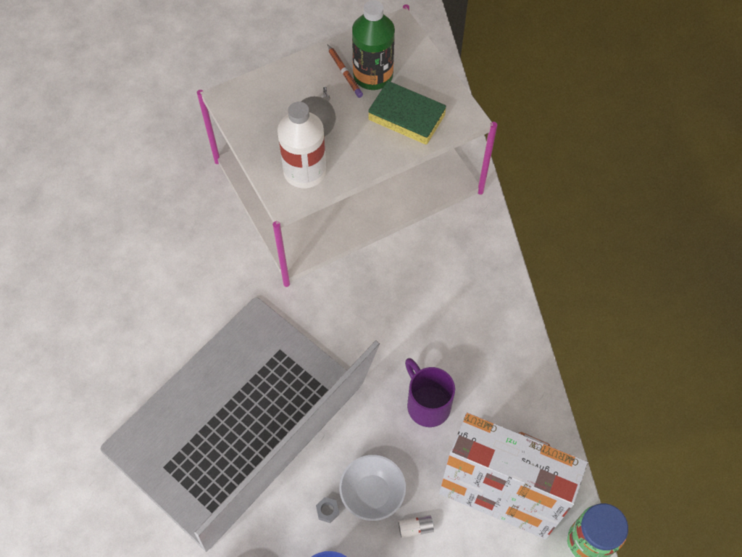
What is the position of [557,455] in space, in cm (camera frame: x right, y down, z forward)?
(24.9, 23.6, 124.7)

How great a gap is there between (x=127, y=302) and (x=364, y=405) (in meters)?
0.45

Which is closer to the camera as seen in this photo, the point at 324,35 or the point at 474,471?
the point at 474,471

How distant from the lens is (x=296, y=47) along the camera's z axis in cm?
185.1

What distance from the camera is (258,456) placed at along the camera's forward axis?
4.784 ft

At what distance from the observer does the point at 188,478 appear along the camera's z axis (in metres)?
1.44

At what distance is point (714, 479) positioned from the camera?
227.9 centimetres

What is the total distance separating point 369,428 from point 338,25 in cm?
84.2

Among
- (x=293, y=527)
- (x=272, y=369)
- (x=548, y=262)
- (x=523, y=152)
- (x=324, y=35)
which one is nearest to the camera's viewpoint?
(x=293, y=527)

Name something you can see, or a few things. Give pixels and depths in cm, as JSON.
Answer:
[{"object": "nut", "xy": [324, 503], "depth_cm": 142.5}, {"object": "box", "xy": [511, 476], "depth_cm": 123.4}]

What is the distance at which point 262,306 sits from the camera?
1578 mm

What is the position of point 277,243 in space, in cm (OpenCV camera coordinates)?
(-14.7, -5.5, 147.2)

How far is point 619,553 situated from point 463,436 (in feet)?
3.71

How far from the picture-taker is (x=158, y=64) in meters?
1.83

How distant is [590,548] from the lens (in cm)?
131.8

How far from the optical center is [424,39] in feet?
5.25

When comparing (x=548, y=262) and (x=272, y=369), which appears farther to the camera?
(x=548, y=262)

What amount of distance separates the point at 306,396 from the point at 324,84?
0.52 m
